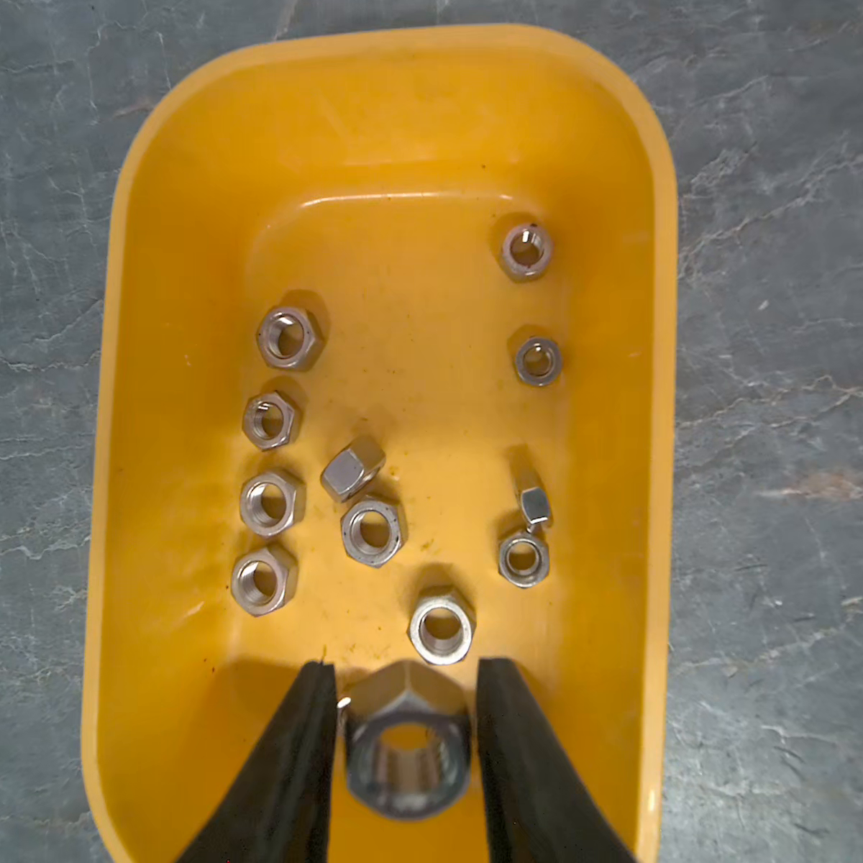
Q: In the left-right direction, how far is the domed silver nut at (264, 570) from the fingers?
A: Approximately 5.6cm to the left.
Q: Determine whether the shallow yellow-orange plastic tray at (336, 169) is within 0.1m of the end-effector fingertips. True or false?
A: false
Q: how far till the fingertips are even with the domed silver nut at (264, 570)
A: 9.1cm.
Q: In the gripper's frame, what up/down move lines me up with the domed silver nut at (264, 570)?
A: You'd move 5.6cm down.
